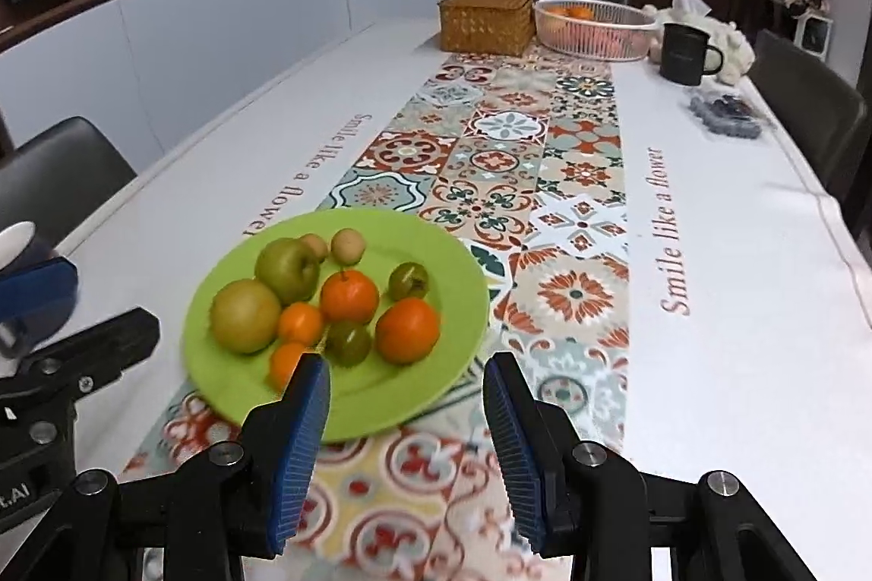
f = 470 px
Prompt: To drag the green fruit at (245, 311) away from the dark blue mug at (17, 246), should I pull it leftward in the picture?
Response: no

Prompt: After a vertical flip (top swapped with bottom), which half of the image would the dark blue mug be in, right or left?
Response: left

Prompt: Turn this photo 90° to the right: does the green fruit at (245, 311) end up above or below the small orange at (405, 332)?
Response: above

